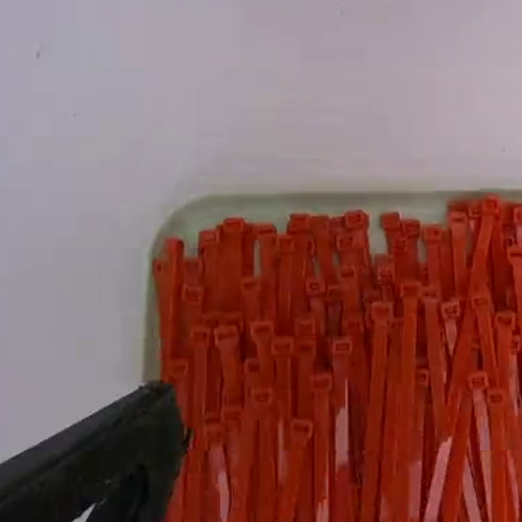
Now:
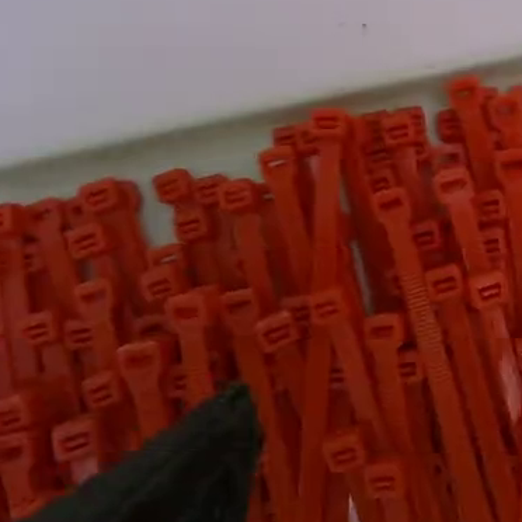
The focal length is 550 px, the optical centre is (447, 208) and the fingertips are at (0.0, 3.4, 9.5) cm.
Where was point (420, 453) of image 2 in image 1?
[513, 392]
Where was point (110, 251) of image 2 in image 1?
[358, 250]
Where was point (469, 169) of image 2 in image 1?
out of view
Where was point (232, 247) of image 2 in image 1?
[420, 261]
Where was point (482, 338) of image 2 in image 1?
out of view
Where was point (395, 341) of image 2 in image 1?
[511, 327]
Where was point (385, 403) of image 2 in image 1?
[500, 359]
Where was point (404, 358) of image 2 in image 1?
[514, 338]
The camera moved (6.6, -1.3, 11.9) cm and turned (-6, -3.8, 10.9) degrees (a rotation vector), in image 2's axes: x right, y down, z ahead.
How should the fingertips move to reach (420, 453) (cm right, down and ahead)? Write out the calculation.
Same point in image 1: (513, 392)
Lens distortion: small
With the camera's turn undone = (513, 392) rotated by (6, 3.8, -10.9) degrees = (576, 313)
Parallax in x = 576 - 420 = 156 px
Pixels from centre = 576 - 447 = 129 px
Depth = (focal length * move right - pixels from centre * move ahead) / parallax = (550 * 6.6 - 129 * 11.9) / 156 = (3630 - 1535.1) / 156 = 2094.9 / 156 = 13.4 cm
Right of the camera = (x - centre x) * depth / focal length = (420 - 447) * 13.4 / 550 = -0.7 cm
Down from the camera = (y - centre y) * depth / focal length = (453 - 208) * 13.4 / 550 = 6.0 cm
Offset = (right, down, depth) - fingertips = (-0.7, 6.0, 13.4) - (0.0, 3.4, 9.5) = (-0.7, 2.6, 3.9) cm
Would closing now pinch that exact spot? no
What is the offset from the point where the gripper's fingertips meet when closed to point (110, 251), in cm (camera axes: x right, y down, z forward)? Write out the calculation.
Same point in image 1: (358, 250)
Lens distortion: small
With the camera's turn undone = (358, 250) rotated by (6, 3.8, -10.9) degrees = (399, 205)
Parallax in x = 399 - 110 = 289 px
Pixels from centre = 399 - 447 = -48 px
Depth = (focal length * move right - pixels from centre * move ahead) / parallax = (550 * 6.6 - (-48) * 11.9) / 289 = (3630 - (-571.2)) / 289 = 4201.2 / 289 = 14.5 cm
Right of the camera = (x - centre x) * depth / focal length = (110 - 447) * 14.5 / 550 = -8.9 cm
Down from the camera = (y - centre y) * depth / focal length = (251 - 208) * 14.5 / 550 = 1.1 cm
Offset = (right, down, depth) - fingertips = (-8.9, 1.1, 14.5) - (0.0, 3.4, 9.5) = (-8.9, -2.3, 5.0) cm
Would closing now pinch that exact spot? no
